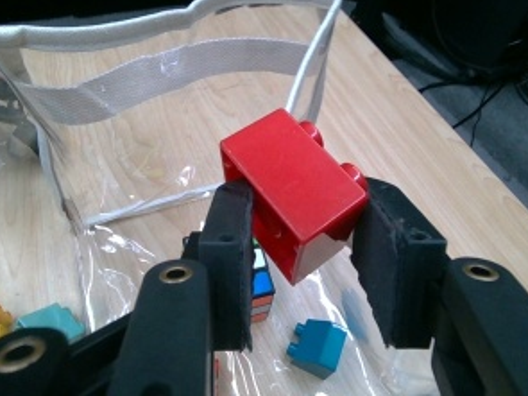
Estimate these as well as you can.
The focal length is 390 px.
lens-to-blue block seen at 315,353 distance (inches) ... 11
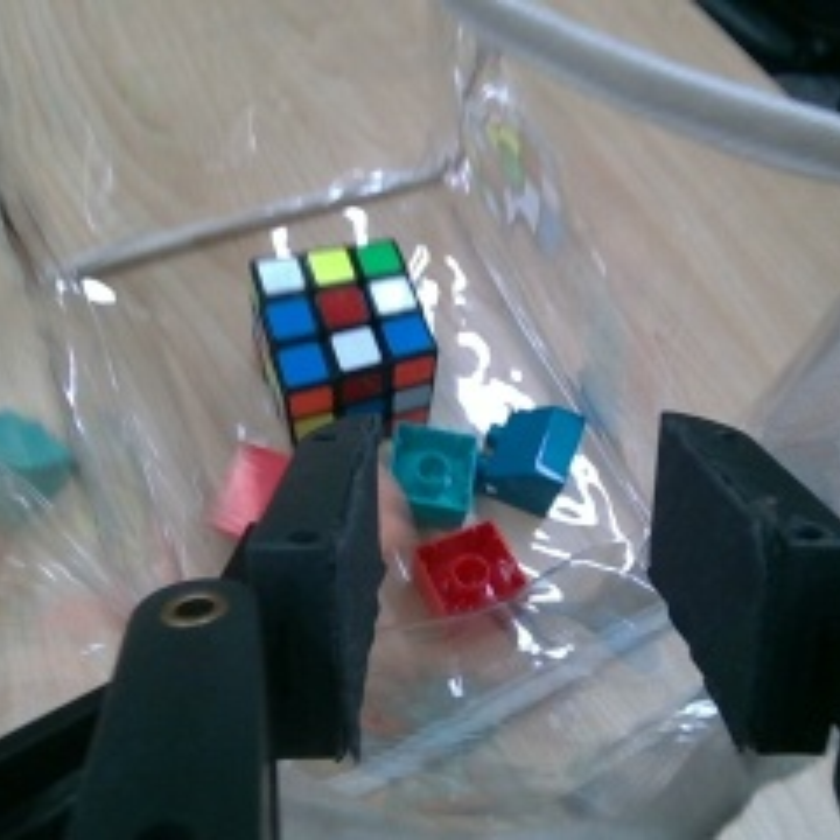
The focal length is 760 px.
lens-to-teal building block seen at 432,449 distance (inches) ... 11
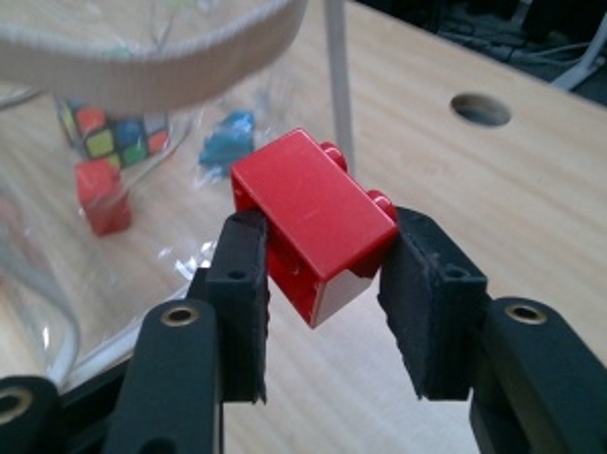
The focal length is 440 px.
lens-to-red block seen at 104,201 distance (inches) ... 10
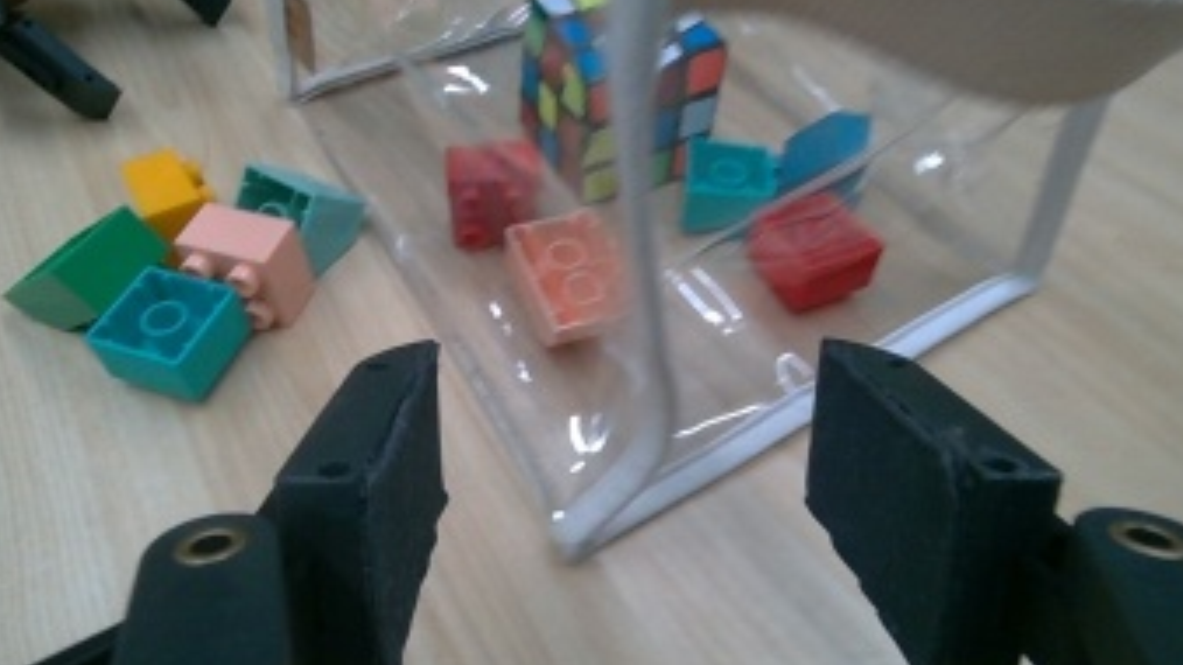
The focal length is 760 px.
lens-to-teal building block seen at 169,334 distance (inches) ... 9
